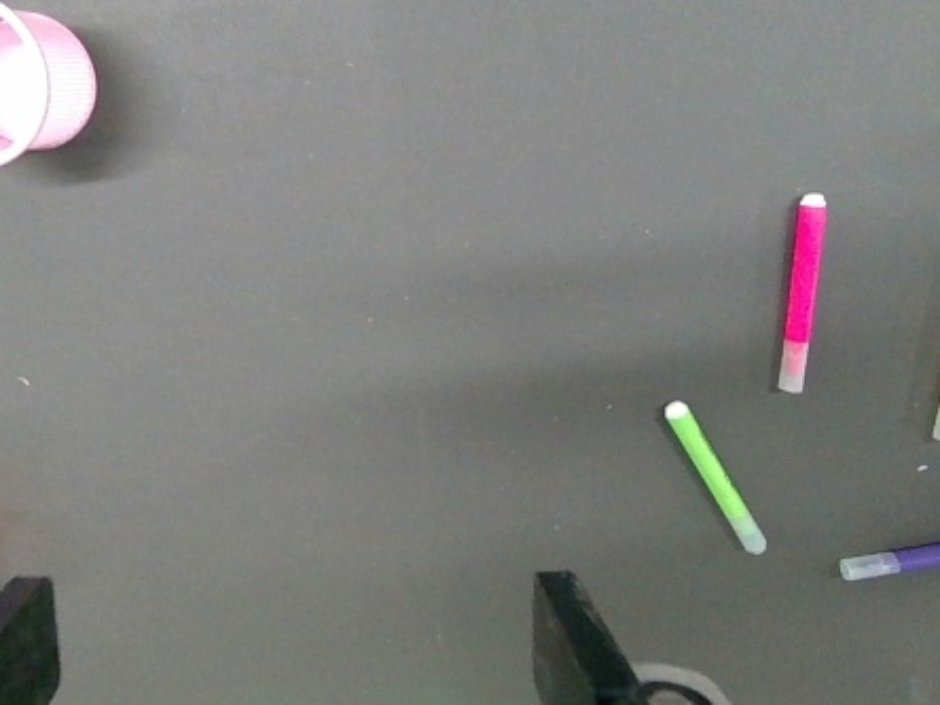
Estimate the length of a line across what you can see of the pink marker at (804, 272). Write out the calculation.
Actual span: about 13.5 cm
Edge pixels: (790, 392), (814, 193)
Span in the image = sqrt((814 - 790)^2 + (392 - 193)^2) = 200 px
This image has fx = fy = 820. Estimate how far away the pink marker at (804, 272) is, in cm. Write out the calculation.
Depth = focal length * actual span / span in the image = 820 * 13.5 / 200 = 55.4 cm
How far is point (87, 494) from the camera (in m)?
0.584
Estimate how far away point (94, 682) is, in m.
0.630
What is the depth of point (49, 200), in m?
0.525
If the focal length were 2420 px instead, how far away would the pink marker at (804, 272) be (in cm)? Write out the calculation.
Depth = focal length * actual span / span in the image = 2420 * 13.5 / 200 = 163.3 cm
